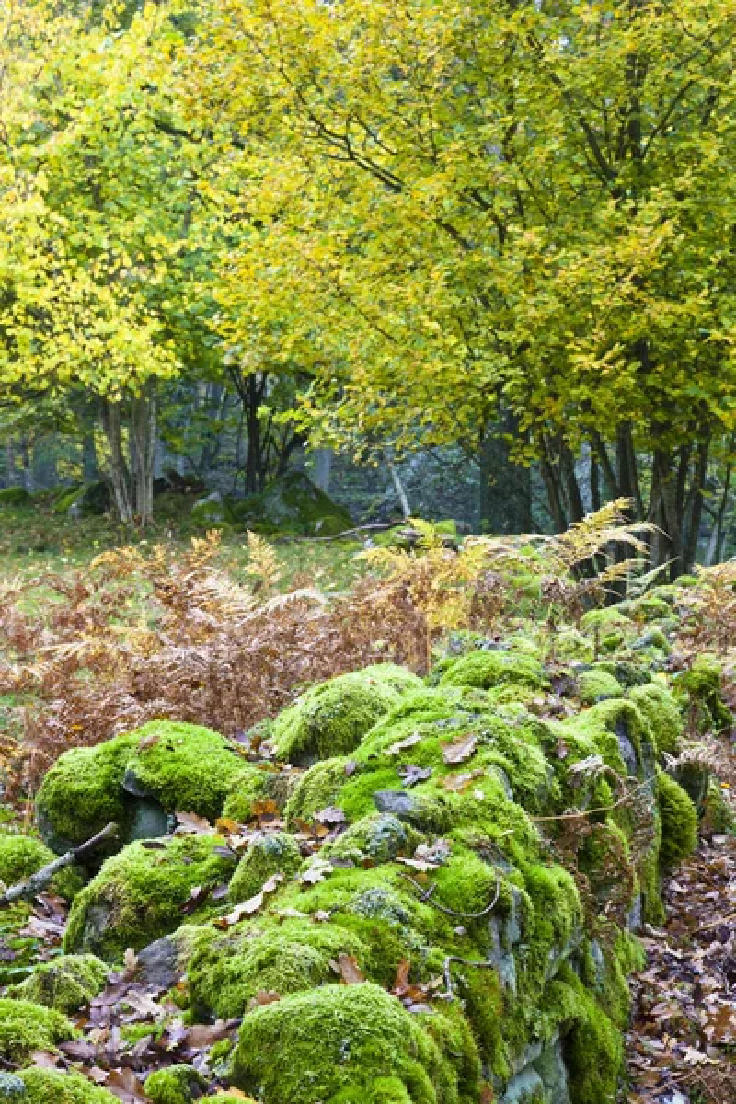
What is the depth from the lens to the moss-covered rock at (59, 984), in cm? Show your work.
Opposite edges: (11, 989), (104, 988)
Actual size across the line of sight ≈ 27.1 cm
Apparent size = √((104 − 11)² + (989 − 988)²) = 93 px
Focal length ≈ 1130 px
Distance = focal length × actual size / apparent size = 1130 × 27.1 / 93 = 329.3 cm
